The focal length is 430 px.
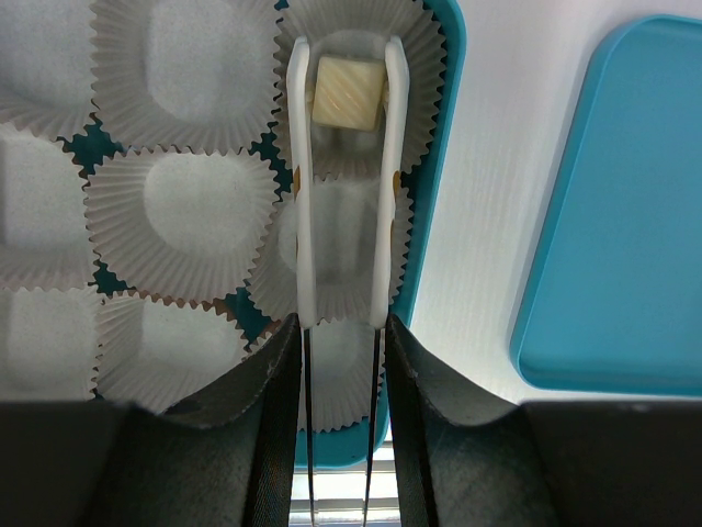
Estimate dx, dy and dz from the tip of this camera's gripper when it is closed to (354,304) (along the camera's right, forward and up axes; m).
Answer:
(0.004, 0.037, 0.003)

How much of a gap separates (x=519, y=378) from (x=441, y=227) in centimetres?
10.5

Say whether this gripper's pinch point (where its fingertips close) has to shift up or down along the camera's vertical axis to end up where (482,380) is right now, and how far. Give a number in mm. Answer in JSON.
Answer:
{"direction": "down", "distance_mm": 45}

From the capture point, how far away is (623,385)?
251 mm

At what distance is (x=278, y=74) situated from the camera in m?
0.151

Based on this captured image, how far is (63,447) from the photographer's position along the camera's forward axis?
0.032 metres

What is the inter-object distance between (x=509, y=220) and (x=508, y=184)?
18 millimetres

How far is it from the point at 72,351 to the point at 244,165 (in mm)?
123

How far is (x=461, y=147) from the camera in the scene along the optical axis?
0.196m

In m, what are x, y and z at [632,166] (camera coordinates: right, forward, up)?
(0.139, 0.208, 0.048)

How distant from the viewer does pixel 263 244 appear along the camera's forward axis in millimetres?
171

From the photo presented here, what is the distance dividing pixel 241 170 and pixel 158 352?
0.099 metres

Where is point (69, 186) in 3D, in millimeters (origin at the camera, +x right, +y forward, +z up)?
(-118, 180, 33)

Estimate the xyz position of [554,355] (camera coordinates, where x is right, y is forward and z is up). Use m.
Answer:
(0.116, 0.241, -0.051)

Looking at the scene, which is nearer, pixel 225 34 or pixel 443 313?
pixel 225 34

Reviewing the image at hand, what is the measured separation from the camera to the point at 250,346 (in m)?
0.180

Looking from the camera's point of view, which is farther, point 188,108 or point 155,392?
point 155,392

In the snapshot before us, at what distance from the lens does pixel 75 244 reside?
182mm

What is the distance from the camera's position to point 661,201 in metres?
0.216

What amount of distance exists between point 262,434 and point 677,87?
23.6 cm

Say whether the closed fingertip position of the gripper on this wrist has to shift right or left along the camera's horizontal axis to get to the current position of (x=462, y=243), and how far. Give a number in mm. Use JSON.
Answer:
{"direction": "right", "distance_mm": 58}

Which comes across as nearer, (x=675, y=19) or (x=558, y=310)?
(x=675, y=19)

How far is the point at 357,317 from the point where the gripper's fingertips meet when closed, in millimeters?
33

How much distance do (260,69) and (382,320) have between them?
100 mm

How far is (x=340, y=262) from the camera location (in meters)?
0.195

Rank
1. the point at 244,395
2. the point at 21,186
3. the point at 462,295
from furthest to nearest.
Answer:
the point at 462,295 → the point at 21,186 → the point at 244,395

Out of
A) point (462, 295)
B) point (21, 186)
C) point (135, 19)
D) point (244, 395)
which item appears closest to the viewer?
point (244, 395)
